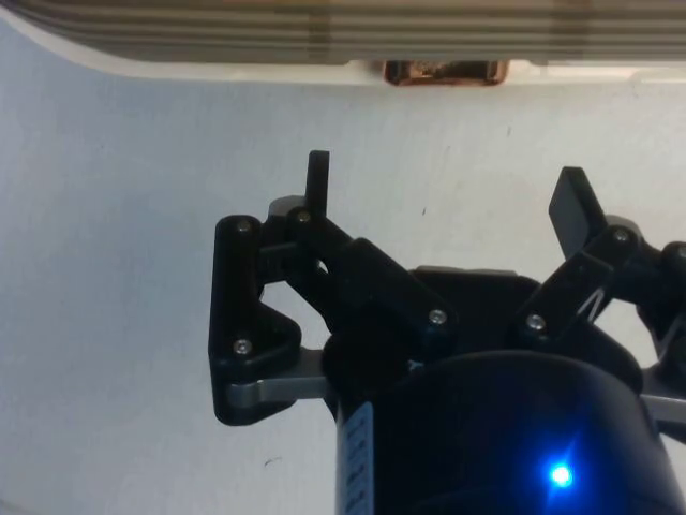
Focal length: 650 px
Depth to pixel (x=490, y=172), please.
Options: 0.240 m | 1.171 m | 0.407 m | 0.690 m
0.407 m

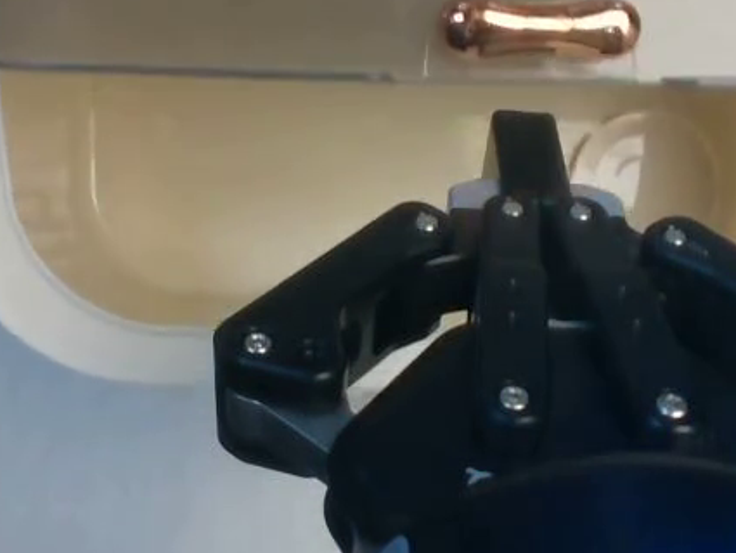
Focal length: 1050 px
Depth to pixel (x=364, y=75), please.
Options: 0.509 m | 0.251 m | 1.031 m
0.251 m

